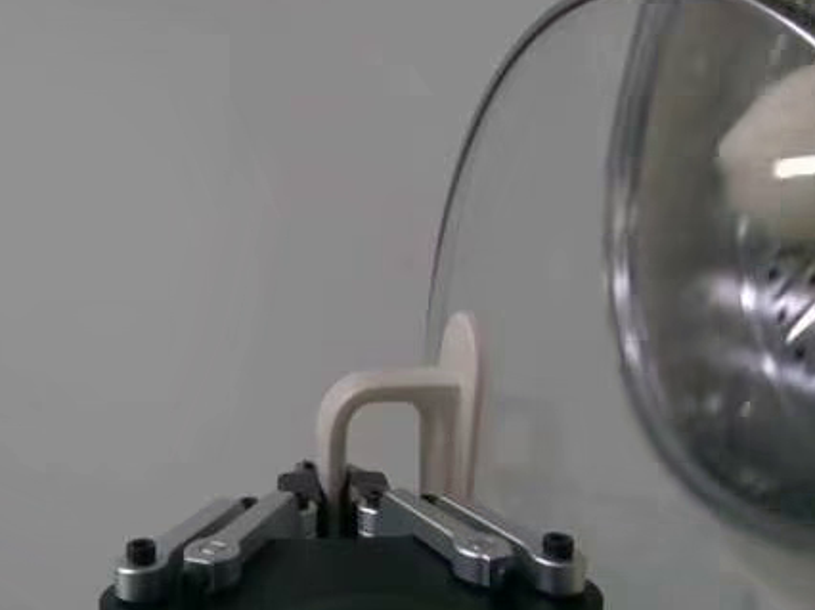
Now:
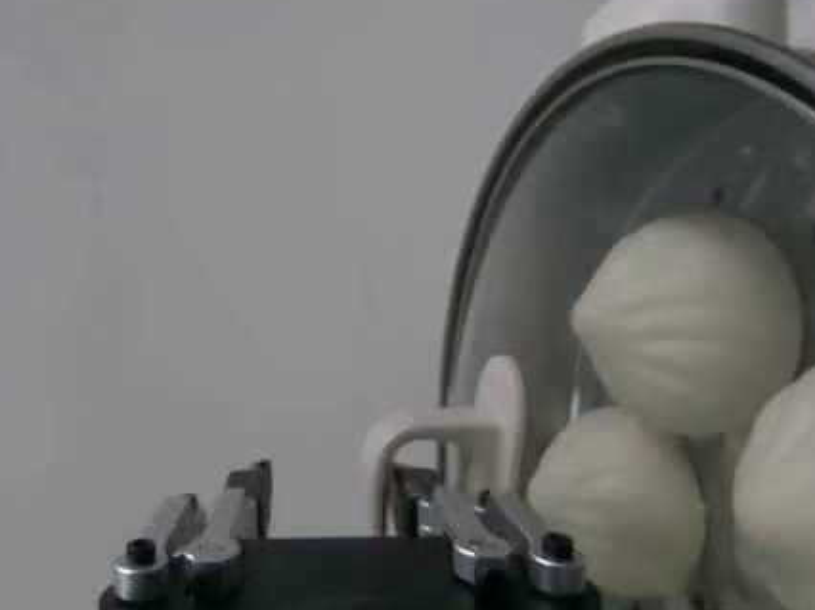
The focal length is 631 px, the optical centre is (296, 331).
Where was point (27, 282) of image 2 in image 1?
[203, 60]
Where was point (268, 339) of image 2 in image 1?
[424, 122]
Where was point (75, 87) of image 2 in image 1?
out of view
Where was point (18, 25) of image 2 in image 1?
out of view
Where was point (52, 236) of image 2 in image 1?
[227, 17]
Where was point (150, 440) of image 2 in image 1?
[306, 215]
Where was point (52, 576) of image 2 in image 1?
[211, 335]
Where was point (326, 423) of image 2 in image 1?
[474, 207]
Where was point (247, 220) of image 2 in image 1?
[412, 4]
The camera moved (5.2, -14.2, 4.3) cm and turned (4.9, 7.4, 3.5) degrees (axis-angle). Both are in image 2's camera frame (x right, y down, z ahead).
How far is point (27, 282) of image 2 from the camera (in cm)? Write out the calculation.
In image 1: (203, 60)
Lens distortion: small
Corrected for the turn = (203, 60) rotated by (-4.9, -7.4, -3.5) degrees = (107, 124)
Disparity in y = 124 - 282 = -158 px
Pixels from centre = 124 - 331 = -207 px
Depth = (focal length · move down - pixels from centre · move ahead) / disparity = (631 · (-14.2) - (-207) · 4.3) / (-158) = (-8960.2 - (-890.1)) / (-158) = -8070.1 / (-158) = 51.1 cm
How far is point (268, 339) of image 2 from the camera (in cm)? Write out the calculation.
In image 1: (424, 122)
Lens distortion: small
Corrected for the turn = (424, 122) rotated by (-4.9, -7.4, -3.5) degrees = (328, 179)
Disparity in y = 179 - 339 = -160 px
Pixels from centre = 179 - 331 = -152 px
Depth = (focal length · move down - pixels from centre · move ahead) / disparity = (631 · (-14.2) - (-152) · 4.3) / (-160) = (-8960.2 - (-653.6)) / (-160) = -8306.6 / (-160) = 51.9 cm
